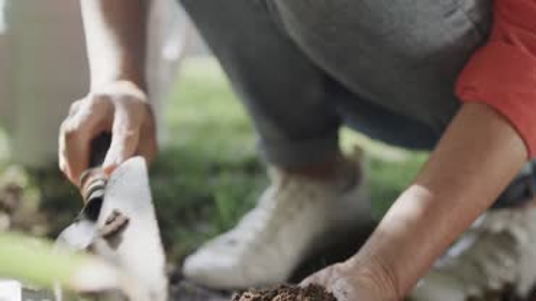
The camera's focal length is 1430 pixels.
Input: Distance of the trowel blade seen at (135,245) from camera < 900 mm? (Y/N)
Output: N.
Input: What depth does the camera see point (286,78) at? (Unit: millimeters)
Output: Around 1628 mm.
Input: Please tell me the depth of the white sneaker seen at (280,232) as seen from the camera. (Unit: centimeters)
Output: Around 167 cm.
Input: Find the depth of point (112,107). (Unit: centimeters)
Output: Around 132 cm.
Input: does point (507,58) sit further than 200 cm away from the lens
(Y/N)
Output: N.
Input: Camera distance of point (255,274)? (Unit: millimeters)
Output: Around 1622 mm.
